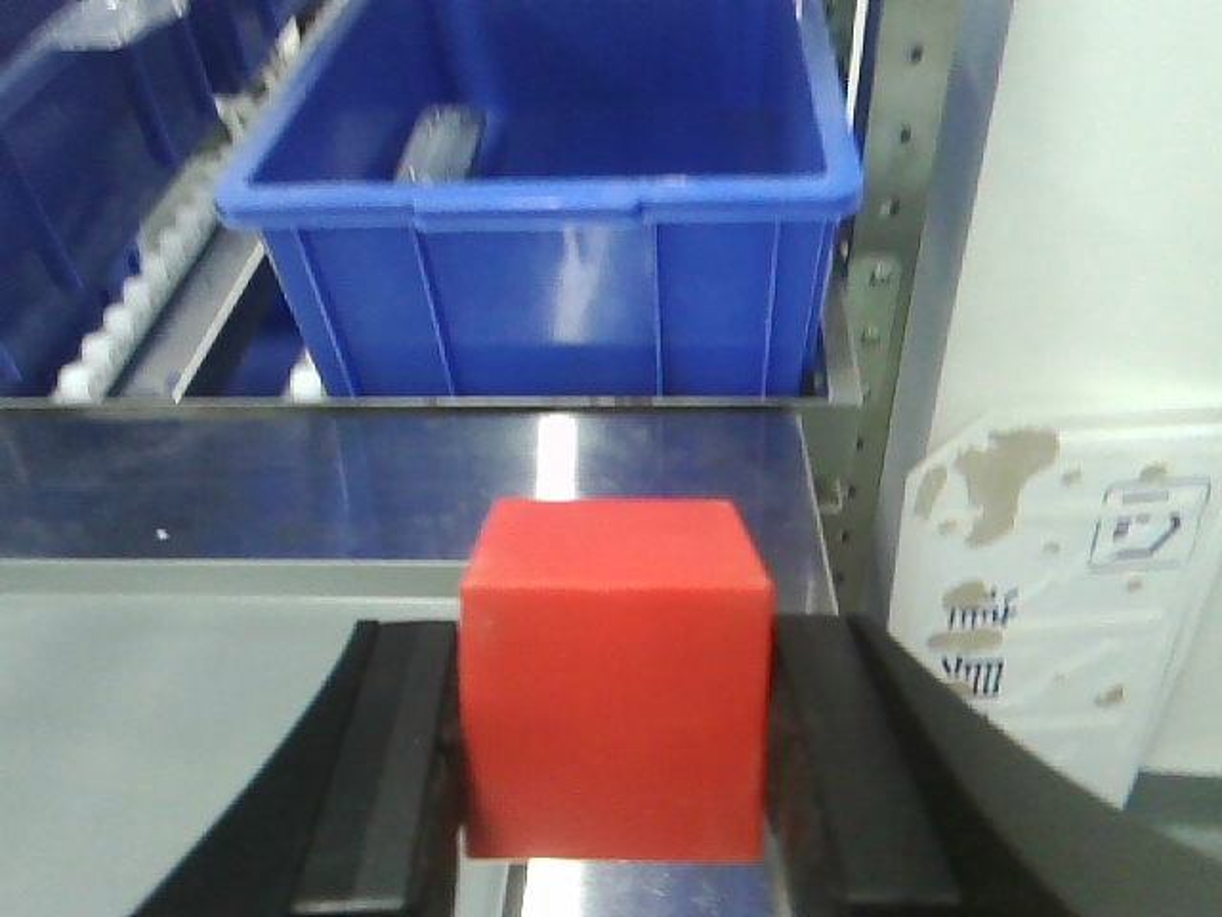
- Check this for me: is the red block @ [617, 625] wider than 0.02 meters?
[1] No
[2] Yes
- [2] Yes
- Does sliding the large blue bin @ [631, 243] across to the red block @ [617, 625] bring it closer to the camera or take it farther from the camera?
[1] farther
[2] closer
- [2] closer
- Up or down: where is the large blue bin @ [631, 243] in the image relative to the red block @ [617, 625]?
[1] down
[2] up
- [2] up
